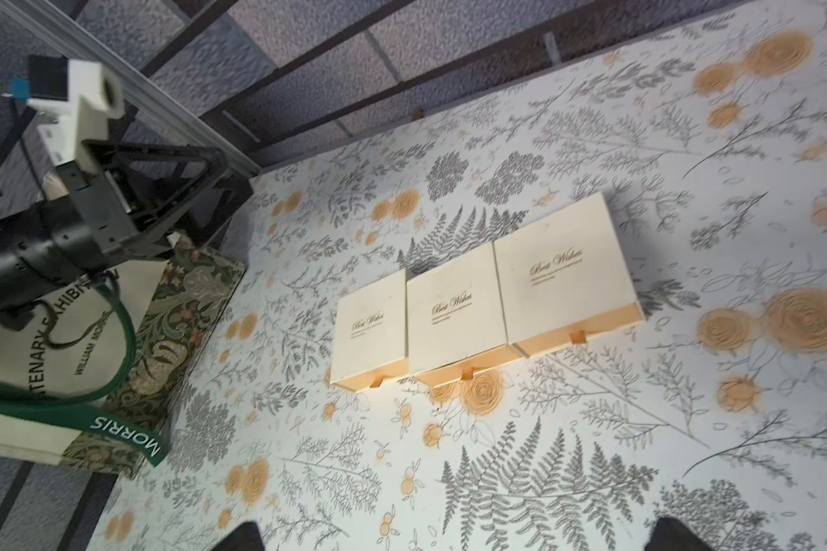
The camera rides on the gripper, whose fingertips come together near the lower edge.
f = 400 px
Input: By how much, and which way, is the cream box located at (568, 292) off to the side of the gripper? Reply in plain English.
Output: For the cream box located at (568, 292): 3.1 inches right.
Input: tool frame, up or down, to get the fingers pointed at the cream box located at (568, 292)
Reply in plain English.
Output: For pointing at the cream box located at (568, 292), the required vertical shift in the end effector's frame is down.
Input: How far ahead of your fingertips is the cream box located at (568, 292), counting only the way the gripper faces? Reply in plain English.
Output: That'd be 7.7 inches.
